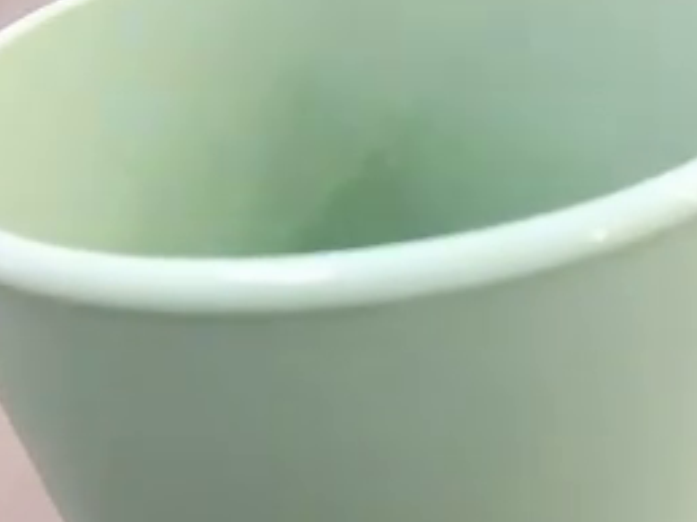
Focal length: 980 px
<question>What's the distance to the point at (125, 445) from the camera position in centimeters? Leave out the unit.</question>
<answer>6.2</answer>
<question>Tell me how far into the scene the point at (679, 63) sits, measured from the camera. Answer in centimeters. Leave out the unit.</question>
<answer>9.4</answer>
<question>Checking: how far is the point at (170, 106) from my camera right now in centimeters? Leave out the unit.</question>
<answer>11.3</answer>
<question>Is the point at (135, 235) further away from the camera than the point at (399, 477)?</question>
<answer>Yes.</answer>
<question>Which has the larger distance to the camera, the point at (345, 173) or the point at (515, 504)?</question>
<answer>point at (345, 173)</answer>
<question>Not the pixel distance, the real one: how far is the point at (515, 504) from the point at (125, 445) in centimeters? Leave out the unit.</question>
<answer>2.6</answer>
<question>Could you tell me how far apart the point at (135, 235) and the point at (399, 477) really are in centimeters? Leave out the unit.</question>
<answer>6.1</answer>
